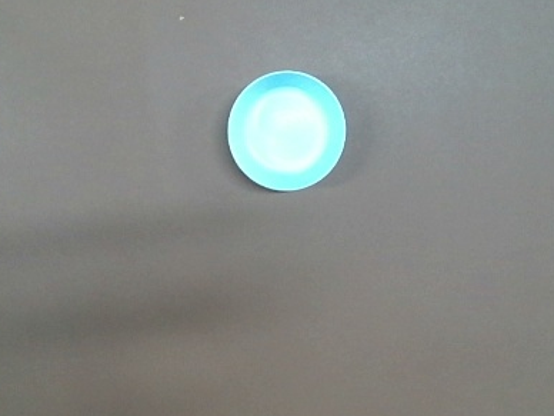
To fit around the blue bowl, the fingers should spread 120 millimetres.
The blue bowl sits 589 millimetres from the camera.
